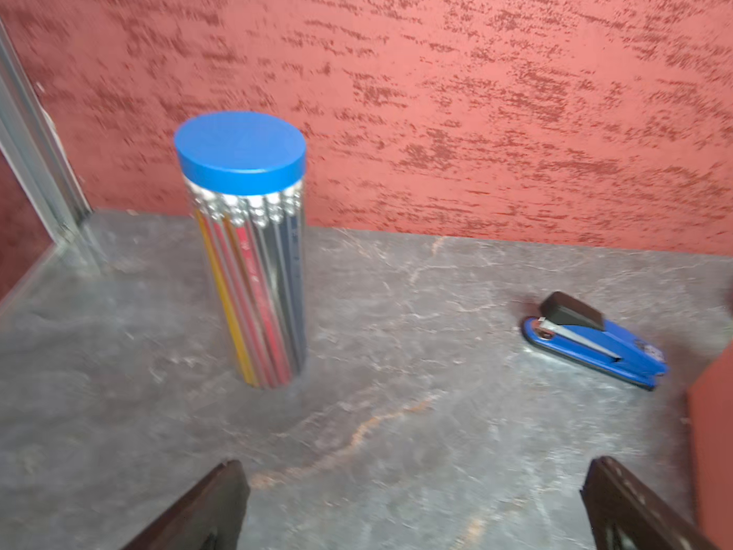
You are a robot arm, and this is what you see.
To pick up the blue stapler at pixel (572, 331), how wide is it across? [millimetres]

57

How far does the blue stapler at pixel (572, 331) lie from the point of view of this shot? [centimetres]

39.7

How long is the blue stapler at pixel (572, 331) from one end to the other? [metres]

0.144

